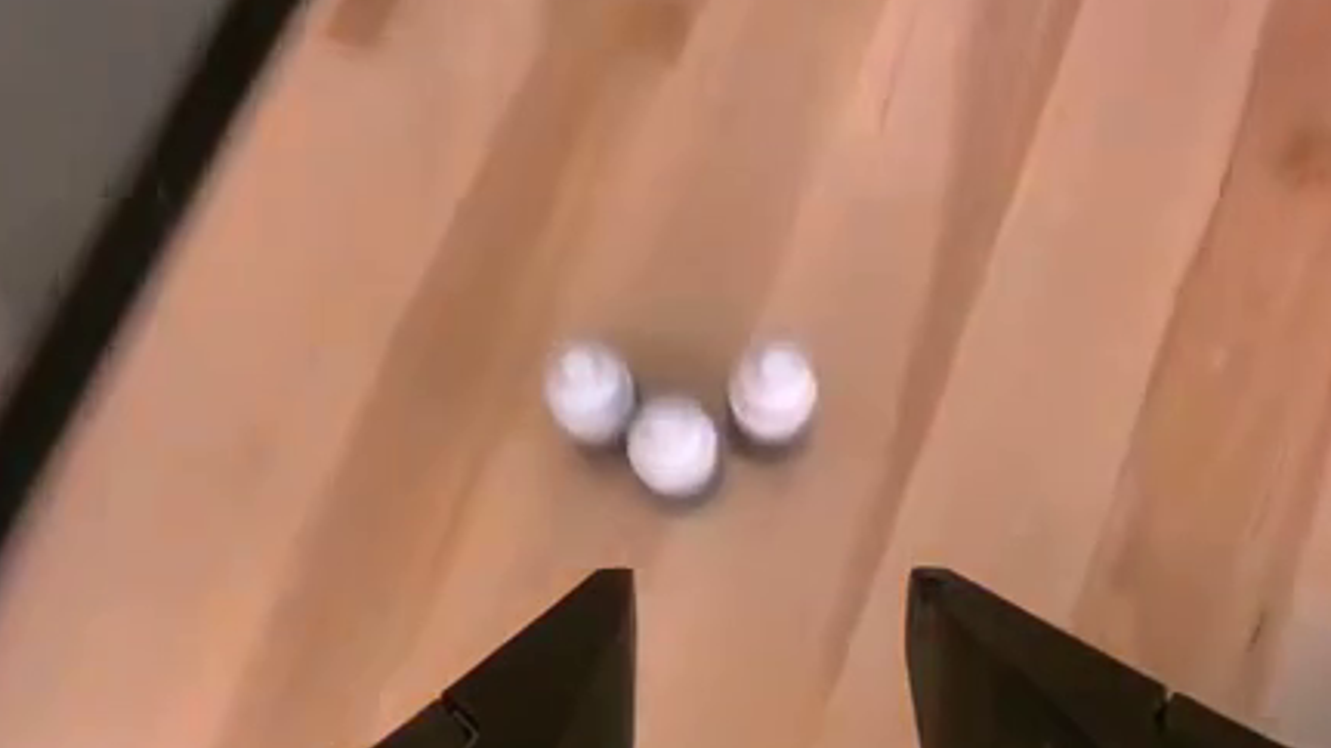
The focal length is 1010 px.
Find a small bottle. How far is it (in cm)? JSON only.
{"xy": [773, 384], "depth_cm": 18.9}
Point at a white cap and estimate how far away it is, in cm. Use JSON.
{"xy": [671, 440], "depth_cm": 19.4}
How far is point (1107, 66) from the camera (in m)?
0.249
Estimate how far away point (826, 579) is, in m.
0.224
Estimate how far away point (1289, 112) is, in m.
0.245
